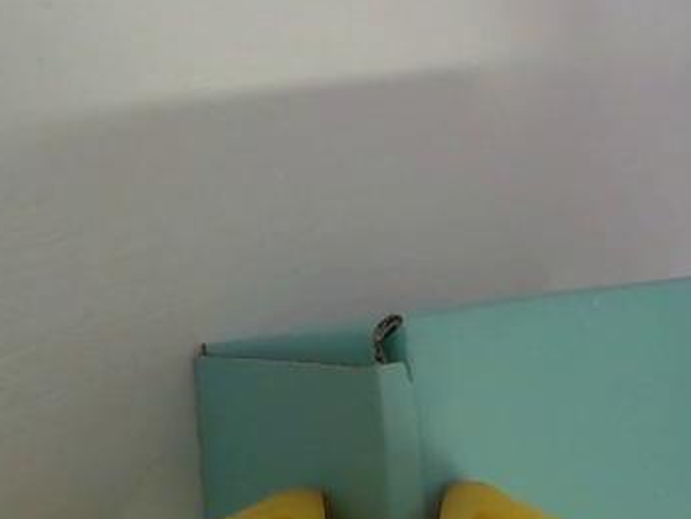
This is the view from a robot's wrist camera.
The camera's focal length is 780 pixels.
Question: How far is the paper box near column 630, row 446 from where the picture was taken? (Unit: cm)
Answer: Roughly 10.8 cm from the viewpoint.

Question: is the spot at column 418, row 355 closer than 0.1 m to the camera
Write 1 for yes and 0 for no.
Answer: 1

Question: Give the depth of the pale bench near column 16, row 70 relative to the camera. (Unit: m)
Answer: Somewhere near 0.090 m.

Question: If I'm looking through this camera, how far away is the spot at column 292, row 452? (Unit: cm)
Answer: That's 9.1 cm.

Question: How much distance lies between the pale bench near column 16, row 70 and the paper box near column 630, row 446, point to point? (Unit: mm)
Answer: About 93 mm apart.

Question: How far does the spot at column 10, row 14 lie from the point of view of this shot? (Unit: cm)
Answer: Depth: 9.0 cm.

